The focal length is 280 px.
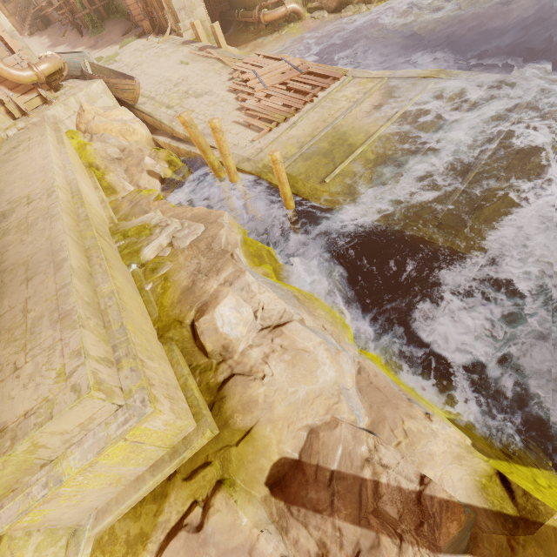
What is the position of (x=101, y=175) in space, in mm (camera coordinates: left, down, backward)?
(5977, -3480, -9398)

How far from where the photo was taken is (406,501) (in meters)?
2.61

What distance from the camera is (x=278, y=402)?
3.39 m

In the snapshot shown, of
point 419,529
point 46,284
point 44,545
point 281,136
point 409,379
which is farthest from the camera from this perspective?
point 281,136

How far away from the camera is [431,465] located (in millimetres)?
3039

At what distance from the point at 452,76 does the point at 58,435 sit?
1298cm

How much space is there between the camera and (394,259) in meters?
6.74

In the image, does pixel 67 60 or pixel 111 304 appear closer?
pixel 111 304

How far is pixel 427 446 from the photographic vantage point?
3.18 meters

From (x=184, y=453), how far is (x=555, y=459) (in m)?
5.09

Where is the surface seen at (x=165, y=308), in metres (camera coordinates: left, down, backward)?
(1.84, 0.49, -4.55)

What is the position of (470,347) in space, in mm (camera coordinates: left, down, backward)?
(-3529, 1272, -5121)

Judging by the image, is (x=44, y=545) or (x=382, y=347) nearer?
(x=44, y=545)

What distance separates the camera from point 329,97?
10.6 metres

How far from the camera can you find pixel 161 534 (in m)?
2.89

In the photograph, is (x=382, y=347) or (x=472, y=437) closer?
(x=472, y=437)

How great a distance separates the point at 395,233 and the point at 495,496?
4.74 metres

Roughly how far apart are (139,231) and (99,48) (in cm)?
2148

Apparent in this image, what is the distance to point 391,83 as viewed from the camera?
10094 millimetres

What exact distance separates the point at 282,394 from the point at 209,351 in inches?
47.6

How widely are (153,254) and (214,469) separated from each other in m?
4.12

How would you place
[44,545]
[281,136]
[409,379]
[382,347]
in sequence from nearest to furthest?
[44,545]
[409,379]
[382,347]
[281,136]

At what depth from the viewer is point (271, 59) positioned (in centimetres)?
1312
